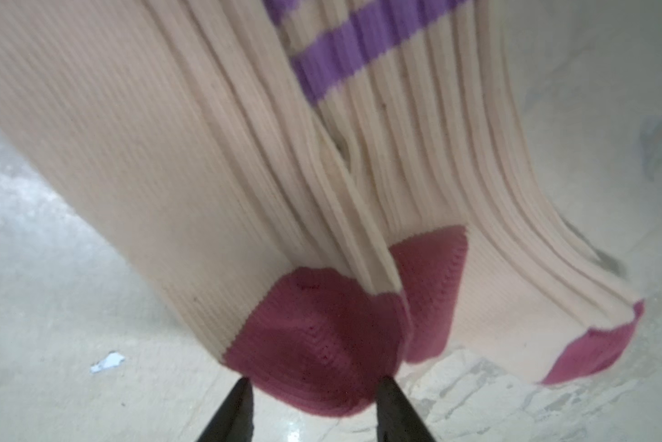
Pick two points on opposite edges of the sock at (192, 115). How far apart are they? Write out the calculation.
Actual span ≈ 7.0 cm
Opposite edges: (88, 221), (275, 32)
Span in the image = √((275 − 88)² + (221 − 32)²) = 266 px
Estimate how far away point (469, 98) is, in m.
0.099
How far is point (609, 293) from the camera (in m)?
0.164
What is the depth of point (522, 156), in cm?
11.6
